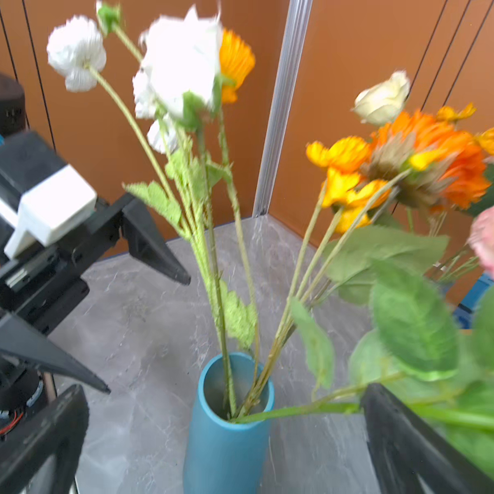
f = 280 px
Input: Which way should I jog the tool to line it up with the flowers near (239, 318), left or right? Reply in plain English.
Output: Hmm, right.
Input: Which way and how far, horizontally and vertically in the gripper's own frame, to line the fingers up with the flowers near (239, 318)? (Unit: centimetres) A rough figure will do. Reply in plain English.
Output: It's 2cm to the right and 8cm down in the gripper's frame.
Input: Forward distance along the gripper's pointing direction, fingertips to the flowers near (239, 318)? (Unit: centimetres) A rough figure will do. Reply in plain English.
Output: About 13cm.
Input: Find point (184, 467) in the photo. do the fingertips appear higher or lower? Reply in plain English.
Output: The fingertips are higher in the photo.
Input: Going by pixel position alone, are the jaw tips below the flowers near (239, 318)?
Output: Yes.
